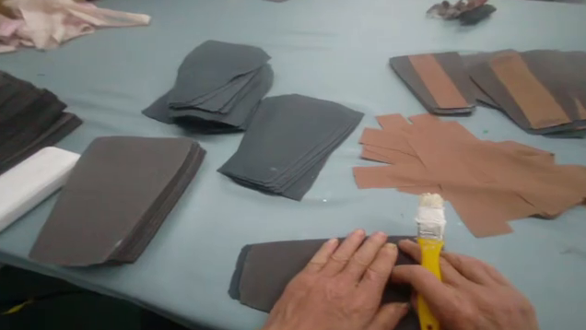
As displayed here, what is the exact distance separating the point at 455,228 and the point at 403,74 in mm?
398

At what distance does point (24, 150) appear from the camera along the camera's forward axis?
42.2 centimetres

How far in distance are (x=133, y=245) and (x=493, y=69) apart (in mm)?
675

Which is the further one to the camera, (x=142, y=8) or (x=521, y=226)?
(x=142, y=8)

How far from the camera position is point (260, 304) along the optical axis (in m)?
0.28

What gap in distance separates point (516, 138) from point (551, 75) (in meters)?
0.20

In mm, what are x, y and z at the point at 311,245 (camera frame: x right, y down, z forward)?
(21, 117, 321)

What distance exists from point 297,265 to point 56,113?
1.485 feet

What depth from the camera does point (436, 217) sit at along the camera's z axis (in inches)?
11.11

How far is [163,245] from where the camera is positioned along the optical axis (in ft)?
1.08

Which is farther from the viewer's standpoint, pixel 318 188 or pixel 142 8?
pixel 142 8

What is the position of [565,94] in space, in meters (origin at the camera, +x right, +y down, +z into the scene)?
(0.446, -0.153, 0.468)

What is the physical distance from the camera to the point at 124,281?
0.30 metres

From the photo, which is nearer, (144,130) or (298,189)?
(298,189)

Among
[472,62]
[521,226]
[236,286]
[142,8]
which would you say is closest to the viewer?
[236,286]

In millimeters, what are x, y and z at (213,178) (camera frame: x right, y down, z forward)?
(-107, 25, 396)

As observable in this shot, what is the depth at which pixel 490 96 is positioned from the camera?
19.60 inches

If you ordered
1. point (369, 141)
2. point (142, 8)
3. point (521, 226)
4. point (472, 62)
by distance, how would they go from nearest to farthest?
point (521, 226) → point (369, 141) → point (472, 62) → point (142, 8)

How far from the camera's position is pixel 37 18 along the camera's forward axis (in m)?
0.68

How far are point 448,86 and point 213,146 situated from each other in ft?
1.42

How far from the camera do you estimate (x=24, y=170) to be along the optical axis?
0.39m

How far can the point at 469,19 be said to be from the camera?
0.74m

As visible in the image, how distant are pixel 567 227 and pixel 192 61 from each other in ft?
2.02
